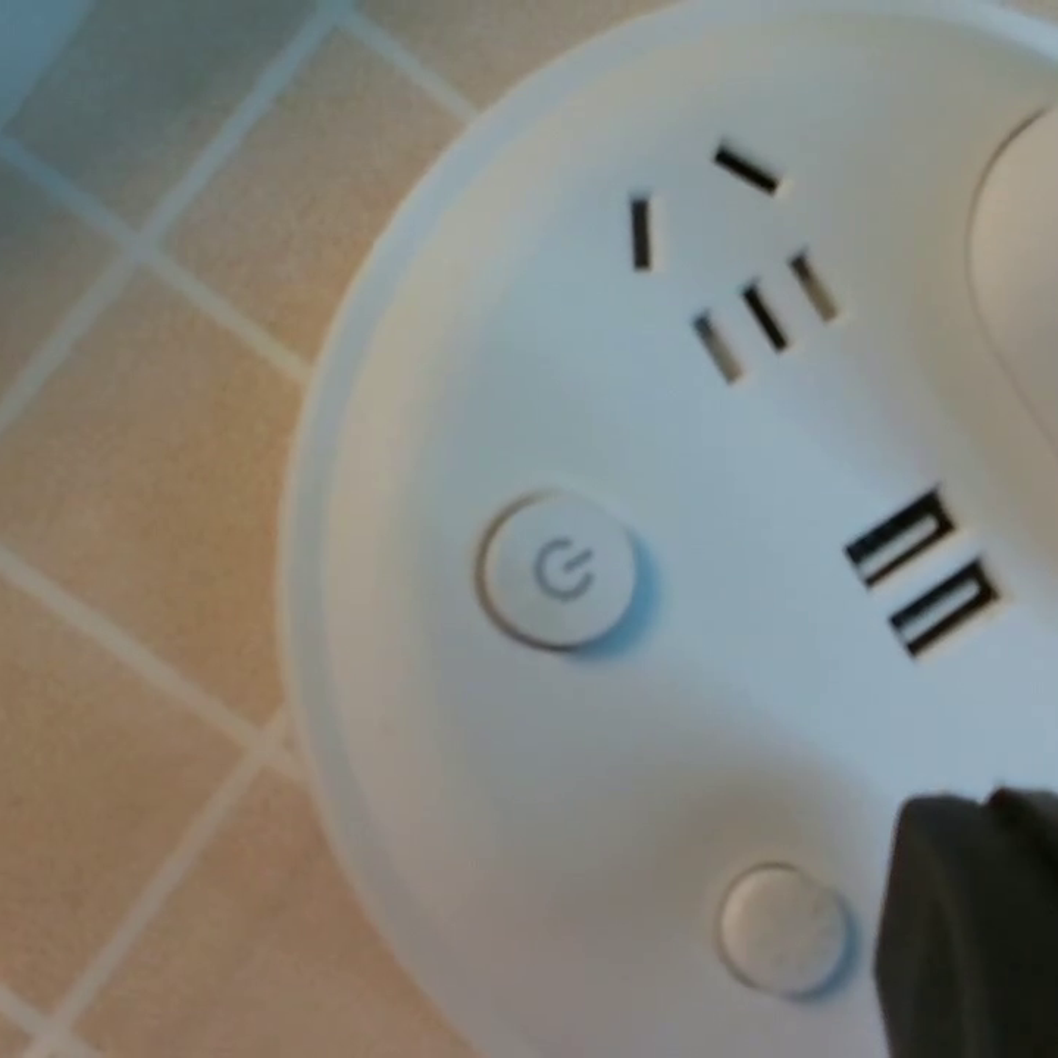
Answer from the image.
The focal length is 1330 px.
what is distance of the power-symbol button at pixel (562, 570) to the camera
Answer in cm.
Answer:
12.9 cm
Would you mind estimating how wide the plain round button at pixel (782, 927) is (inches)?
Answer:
0.6 in
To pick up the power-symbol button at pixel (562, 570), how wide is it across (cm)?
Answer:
1.5 cm
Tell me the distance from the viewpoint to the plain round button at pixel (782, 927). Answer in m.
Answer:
0.131 m
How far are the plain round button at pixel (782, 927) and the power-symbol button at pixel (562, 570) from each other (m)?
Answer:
0.041 m
